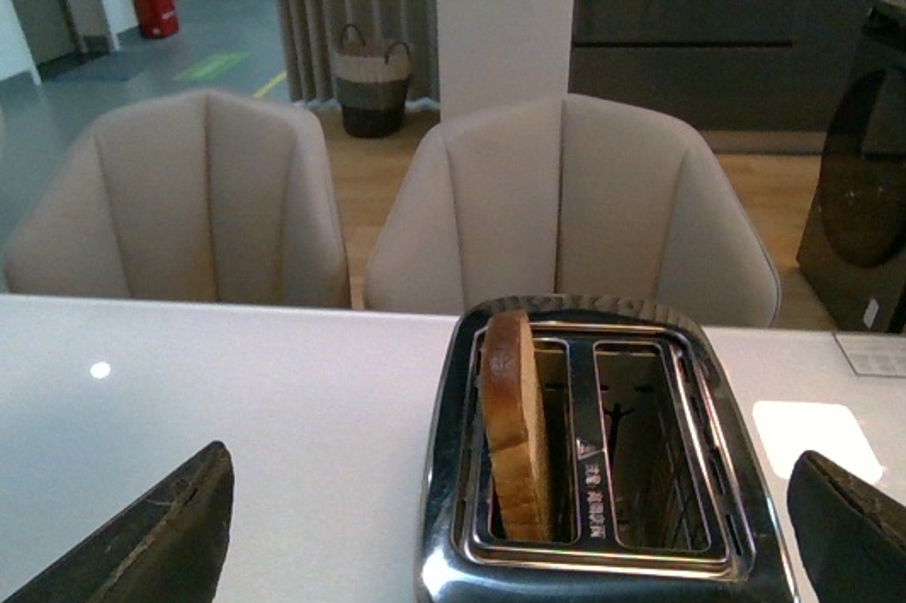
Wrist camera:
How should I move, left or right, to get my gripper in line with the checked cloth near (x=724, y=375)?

Can't see any checked cloth.

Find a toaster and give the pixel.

(x=607, y=585)

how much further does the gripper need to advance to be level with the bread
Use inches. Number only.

6.1

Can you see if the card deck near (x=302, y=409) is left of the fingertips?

No card deck in view.

